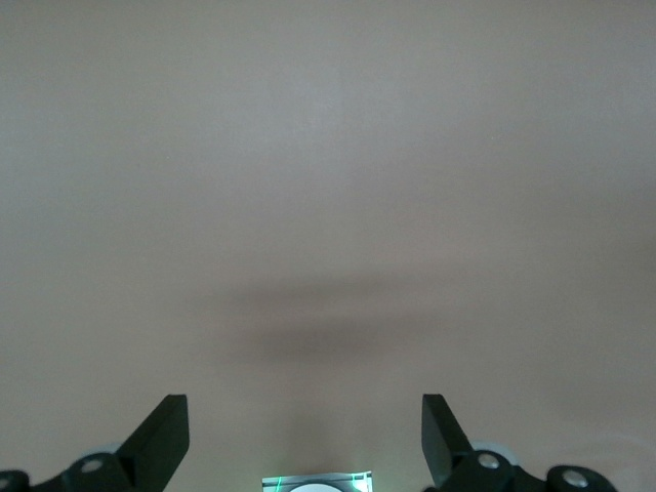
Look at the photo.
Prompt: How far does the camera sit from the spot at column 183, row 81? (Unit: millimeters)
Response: 577mm

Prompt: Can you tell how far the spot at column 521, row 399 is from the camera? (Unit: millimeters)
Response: 669mm

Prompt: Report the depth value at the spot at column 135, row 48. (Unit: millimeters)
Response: 568mm

